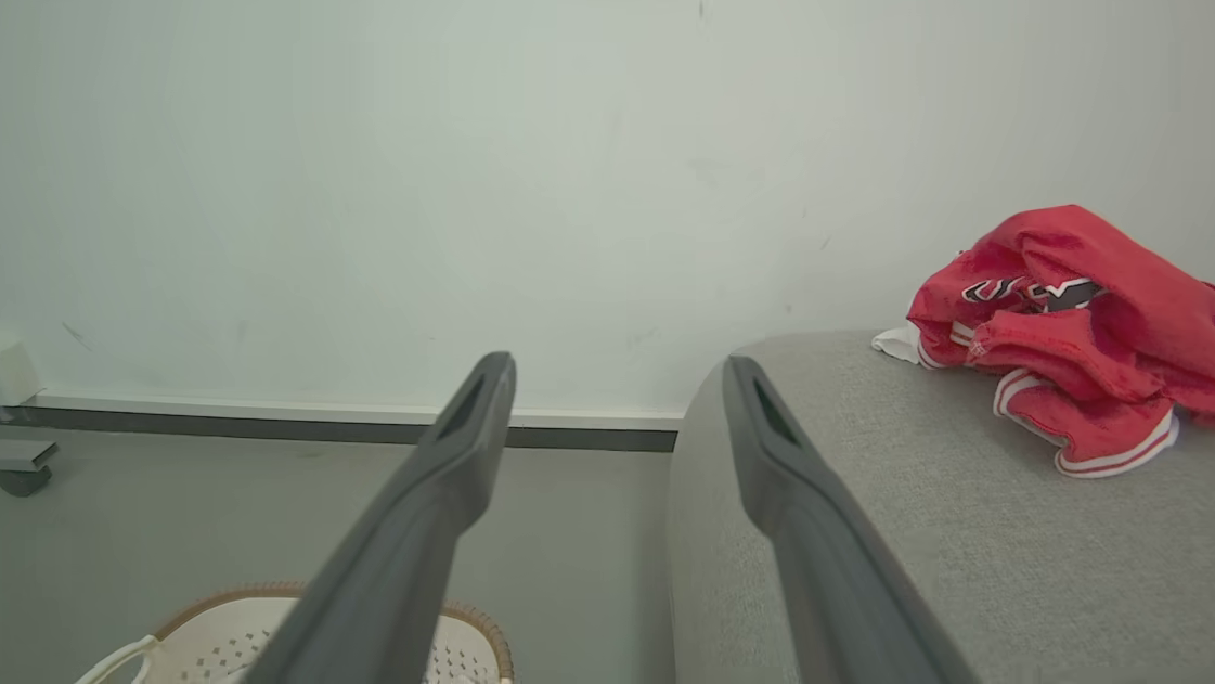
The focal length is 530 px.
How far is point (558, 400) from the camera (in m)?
0.792
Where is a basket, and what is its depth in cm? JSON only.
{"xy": [205, 647], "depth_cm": 42.7}
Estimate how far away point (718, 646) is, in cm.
29.6
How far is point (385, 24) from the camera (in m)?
0.557
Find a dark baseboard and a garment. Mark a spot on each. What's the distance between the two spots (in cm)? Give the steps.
Dark baseboard: pixel (388, 433), depth ≈ 81.6 cm
Garment: pixel (1057, 308), depth ≈ 27.4 cm
Difference in the image plane ≈ 62.2 cm
Depth difference = 81.6 − 27.4 = 54.2 cm
Total distance = √(difference in the image plane² + depth difference²) = √(62.2² + 54.2²) = 82.5 cm
